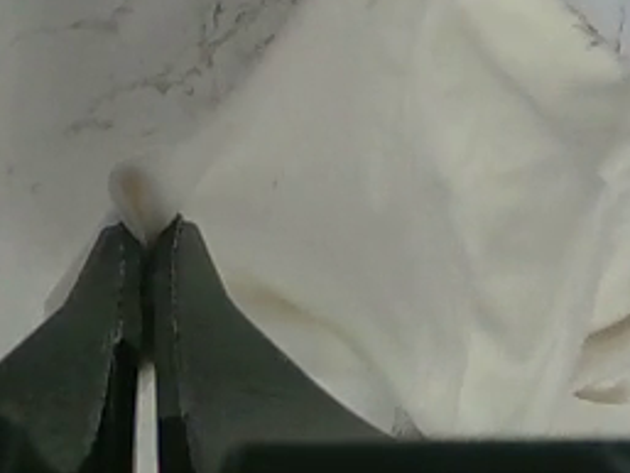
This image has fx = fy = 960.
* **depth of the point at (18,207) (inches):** 12.2
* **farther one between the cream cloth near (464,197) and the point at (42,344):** cream cloth near (464,197)
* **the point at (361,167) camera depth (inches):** 11.9
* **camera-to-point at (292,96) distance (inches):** 10.9
